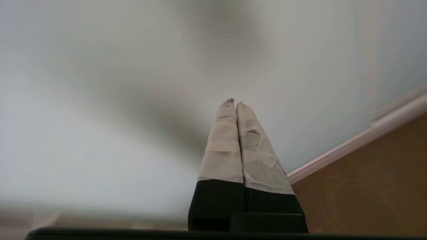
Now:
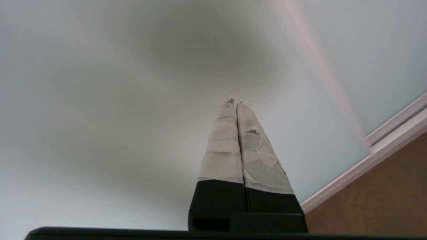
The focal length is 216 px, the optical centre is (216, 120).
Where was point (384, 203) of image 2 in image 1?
[352, 180]
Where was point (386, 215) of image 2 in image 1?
[352, 189]
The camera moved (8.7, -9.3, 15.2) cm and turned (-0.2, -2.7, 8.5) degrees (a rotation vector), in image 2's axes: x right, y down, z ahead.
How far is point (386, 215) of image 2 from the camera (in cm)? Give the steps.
In image 1: (352, 189)
Lens distortion: small
Corrected for the turn = (352, 189) rotated by (0.2, 2.7, -8.5) degrees = (376, 168)
Disparity in y = 168 - 215 = -47 px
Pixels from centre = 168 - 120 = 48 px
Depth = (focal length · move down - pixels from centre · move ahead) / disparity = (216 · (-9.3) - 48 · 15.2) / (-47) = (-2008.8 - 729.6) / (-47) = -2738.4 / (-47) = 58.3 cm
